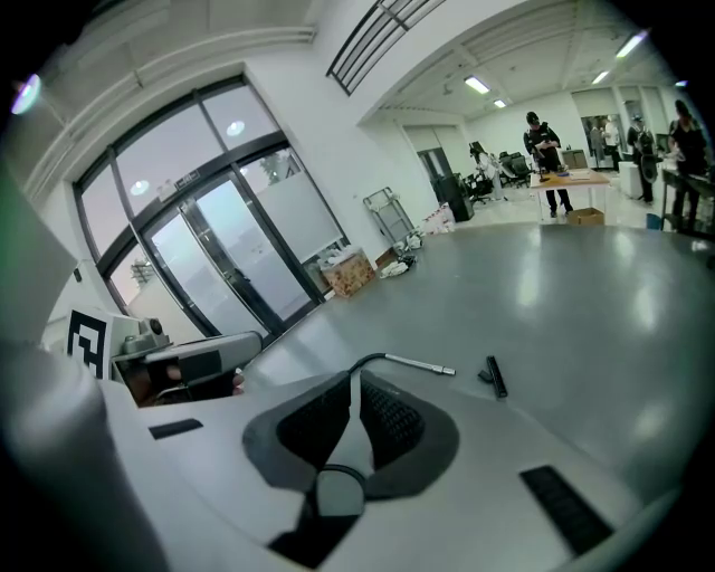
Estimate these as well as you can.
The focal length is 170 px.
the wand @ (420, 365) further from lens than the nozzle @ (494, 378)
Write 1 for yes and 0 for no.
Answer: 1
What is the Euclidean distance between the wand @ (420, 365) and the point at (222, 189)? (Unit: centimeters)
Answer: Around 302.2 centimeters, point to point.
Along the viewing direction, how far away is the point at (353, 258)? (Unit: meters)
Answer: Around 2.364 meters.
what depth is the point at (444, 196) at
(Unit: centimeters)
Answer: About 337.7 centimeters.
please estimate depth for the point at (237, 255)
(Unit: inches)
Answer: Approximately 80.8 inches.
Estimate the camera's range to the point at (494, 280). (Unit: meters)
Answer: Estimated at 1.221 meters.
